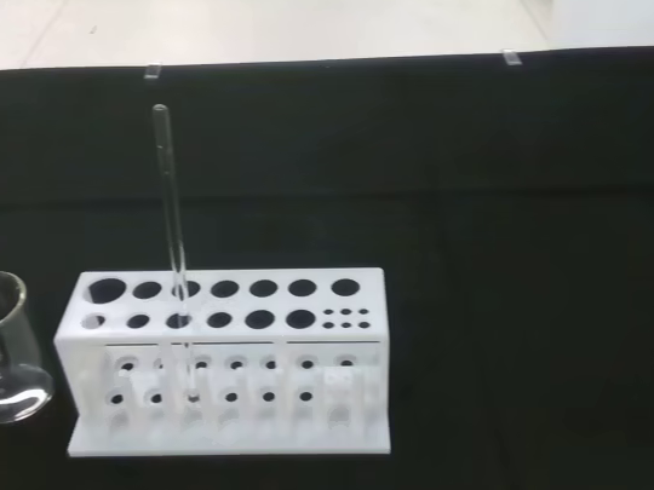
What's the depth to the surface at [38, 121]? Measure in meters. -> Roughly 0.928 meters.
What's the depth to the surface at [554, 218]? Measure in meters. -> Roughly 0.750 meters.
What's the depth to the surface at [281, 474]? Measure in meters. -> Roughly 0.522 meters.
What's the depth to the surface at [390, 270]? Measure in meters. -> Roughly 0.692 meters.
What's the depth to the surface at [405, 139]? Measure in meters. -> Roughly 0.876 meters.
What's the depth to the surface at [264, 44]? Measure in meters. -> Roughly 2.881 meters.
